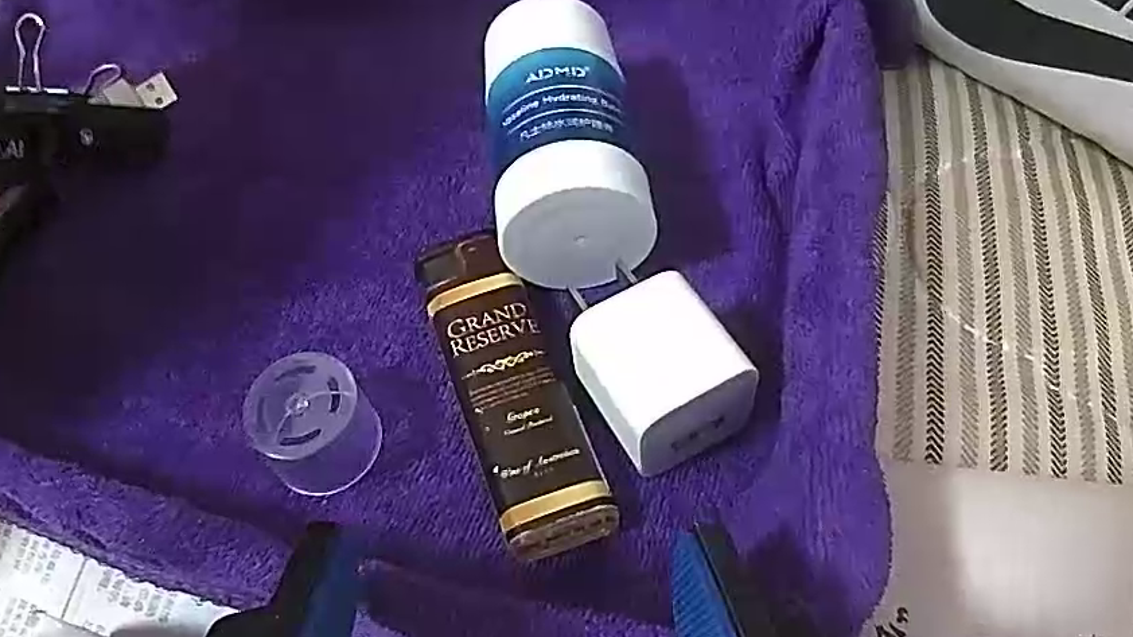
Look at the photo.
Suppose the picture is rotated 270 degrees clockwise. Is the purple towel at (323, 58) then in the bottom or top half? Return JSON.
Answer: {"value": "bottom"}
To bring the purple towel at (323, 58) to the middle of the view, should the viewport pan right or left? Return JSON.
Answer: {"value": "left"}
